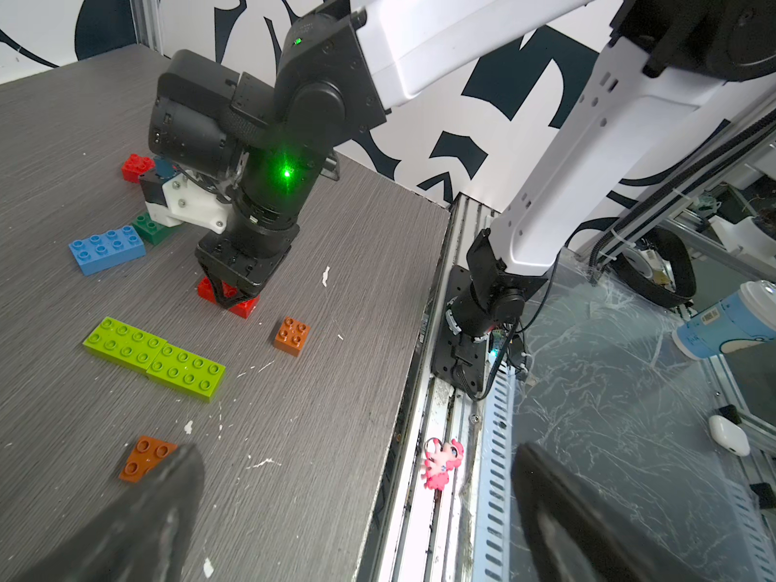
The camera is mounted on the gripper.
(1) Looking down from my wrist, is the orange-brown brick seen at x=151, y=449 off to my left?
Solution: Yes.
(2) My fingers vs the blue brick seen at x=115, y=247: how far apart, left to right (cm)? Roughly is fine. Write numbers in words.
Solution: Twenty-seven centimetres left.
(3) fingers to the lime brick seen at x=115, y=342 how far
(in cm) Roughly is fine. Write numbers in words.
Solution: Thirty-two centimetres.
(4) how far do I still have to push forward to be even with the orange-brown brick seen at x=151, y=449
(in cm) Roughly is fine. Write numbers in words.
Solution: Twelve centimetres.
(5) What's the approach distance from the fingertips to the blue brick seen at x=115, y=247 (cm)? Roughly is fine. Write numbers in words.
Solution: Twenty-eight centimetres.
